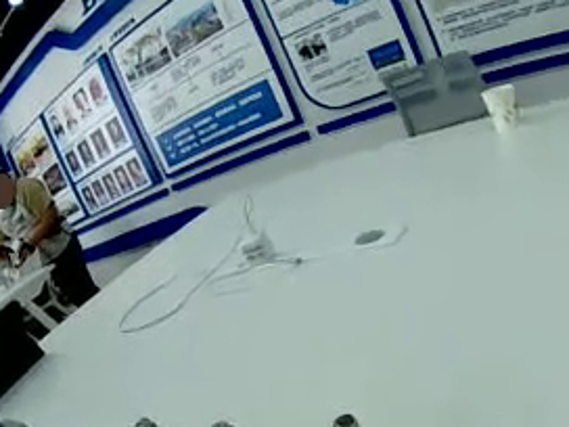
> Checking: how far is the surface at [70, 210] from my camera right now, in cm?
392.4 centimeters
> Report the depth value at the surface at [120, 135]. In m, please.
3.178 meters
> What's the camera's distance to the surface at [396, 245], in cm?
49.7 centimeters
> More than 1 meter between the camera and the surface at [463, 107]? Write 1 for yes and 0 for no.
1
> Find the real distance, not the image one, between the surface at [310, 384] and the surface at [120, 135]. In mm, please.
3218 millimeters
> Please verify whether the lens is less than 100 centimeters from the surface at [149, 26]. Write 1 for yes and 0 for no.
0
